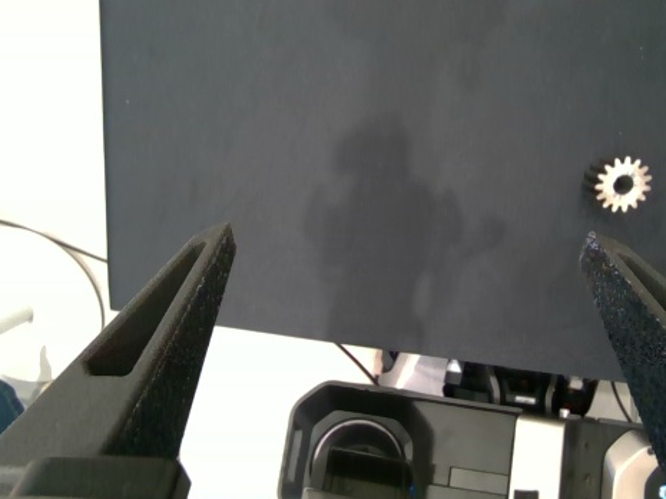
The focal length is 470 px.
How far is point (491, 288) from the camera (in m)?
0.403
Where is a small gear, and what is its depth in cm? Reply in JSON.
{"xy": [619, 178], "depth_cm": 35.8}
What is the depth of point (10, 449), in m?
0.065
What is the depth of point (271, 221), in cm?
39.5
